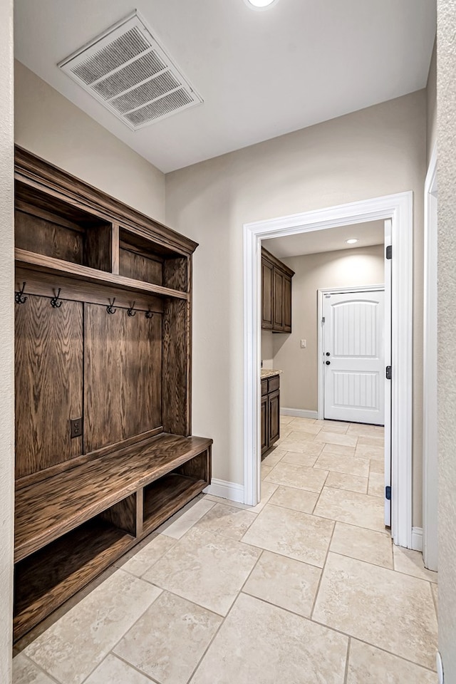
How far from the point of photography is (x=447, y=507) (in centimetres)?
66

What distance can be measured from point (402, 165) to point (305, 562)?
244 centimetres

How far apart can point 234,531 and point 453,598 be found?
1.71 m

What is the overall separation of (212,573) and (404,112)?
2.93 metres

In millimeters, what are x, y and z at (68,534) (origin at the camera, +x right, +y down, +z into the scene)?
(-963, 1160, 1911)

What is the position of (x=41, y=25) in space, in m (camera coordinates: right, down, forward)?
(-0.90, -1.53, 1.53)

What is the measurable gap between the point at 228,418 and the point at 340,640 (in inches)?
57.3

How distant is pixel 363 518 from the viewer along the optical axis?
89.0 inches

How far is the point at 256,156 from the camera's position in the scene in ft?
8.04

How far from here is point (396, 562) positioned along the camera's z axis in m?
1.82

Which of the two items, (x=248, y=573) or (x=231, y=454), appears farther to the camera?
(x=231, y=454)

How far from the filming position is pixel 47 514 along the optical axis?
1.49 metres

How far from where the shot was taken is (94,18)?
4.92 ft

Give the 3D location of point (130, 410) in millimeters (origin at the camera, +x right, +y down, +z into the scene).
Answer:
(-751, 531, 2453)

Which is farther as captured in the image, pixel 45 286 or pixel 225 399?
pixel 225 399

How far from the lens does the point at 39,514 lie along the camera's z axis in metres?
1.49

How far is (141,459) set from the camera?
2.19 meters

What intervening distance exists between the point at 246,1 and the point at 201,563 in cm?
281

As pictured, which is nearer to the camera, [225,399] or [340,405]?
[225,399]

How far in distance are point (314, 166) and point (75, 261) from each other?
1.76 meters

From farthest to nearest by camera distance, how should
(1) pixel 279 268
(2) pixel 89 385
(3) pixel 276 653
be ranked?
1. (1) pixel 279 268
2. (2) pixel 89 385
3. (3) pixel 276 653

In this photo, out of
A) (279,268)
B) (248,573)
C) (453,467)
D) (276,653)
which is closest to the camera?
(453,467)

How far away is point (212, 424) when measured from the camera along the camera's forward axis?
8.63 feet
